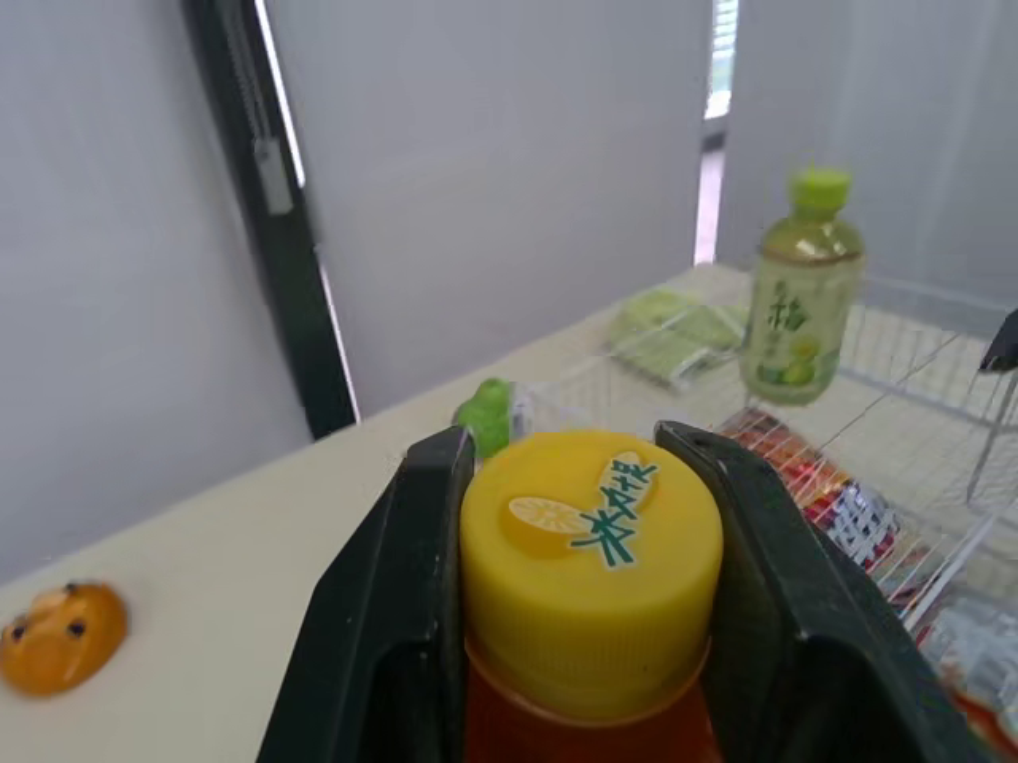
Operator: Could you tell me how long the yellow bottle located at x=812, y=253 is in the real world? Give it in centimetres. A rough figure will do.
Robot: 15 cm
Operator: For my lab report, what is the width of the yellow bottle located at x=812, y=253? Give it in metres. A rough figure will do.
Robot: 0.06 m
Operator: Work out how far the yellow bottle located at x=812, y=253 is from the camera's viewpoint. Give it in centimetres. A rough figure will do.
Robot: 38 cm
